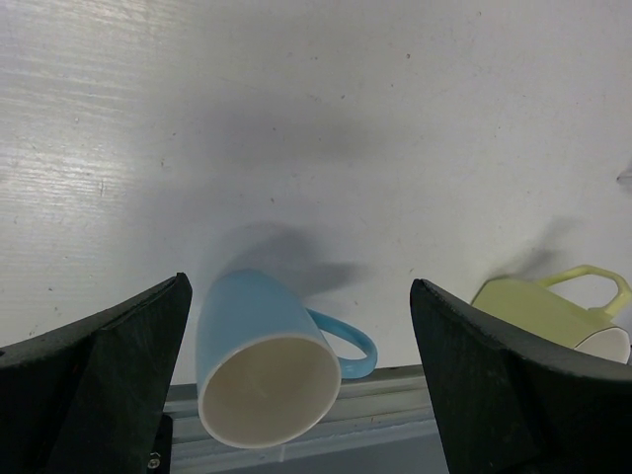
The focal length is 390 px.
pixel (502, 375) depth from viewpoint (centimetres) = 8
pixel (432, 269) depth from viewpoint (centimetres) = 36
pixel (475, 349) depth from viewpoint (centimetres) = 9
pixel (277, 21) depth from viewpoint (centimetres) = 24
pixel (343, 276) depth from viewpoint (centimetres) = 33
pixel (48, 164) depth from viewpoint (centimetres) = 23
